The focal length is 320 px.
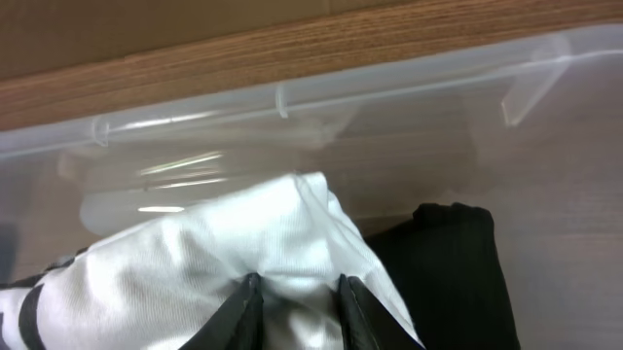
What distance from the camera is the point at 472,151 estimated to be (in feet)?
0.632

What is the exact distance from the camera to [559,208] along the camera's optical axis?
176 millimetres

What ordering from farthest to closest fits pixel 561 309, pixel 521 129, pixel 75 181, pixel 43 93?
pixel 43 93 > pixel 75 181 > pixel 521 129 > pixel 561 309

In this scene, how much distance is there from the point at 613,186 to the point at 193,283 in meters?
0.220

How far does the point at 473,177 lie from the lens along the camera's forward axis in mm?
189

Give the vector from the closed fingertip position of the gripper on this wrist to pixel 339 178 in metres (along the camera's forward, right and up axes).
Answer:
(0.110, 0.020, 0.032)

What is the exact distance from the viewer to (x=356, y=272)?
0.297 feet

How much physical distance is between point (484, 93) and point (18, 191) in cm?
35.9

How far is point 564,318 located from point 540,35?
17.0 centimetres

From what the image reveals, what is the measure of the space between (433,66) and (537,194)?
101 mm

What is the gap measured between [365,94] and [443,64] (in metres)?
0.055

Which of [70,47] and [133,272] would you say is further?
[70,47]

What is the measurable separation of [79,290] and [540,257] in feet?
0.691

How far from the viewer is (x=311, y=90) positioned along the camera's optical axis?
0.224m

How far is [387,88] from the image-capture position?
0.699 feet

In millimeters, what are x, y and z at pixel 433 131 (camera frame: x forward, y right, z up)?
(200, 79, 27)

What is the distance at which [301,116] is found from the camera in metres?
0.221

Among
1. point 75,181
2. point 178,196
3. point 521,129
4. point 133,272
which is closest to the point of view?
point 133,272

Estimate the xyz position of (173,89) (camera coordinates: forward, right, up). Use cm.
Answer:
(24.9, -10.7, 6.6)

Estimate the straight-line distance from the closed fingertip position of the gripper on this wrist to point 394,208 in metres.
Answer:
0.113

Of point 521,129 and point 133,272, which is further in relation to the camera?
point 521,129

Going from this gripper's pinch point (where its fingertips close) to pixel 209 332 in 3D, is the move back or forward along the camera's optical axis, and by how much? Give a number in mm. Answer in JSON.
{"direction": "back", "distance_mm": 35}

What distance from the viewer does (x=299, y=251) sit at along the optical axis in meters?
0.089

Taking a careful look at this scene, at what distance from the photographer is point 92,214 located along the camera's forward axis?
0.775 ft

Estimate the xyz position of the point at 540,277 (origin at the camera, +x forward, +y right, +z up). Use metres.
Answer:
(0.170, 0.126, -0.056)

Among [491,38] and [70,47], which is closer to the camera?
[491,38]

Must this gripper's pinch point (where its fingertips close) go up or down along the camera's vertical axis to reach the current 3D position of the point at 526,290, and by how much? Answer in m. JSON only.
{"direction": "down", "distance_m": 0.028}
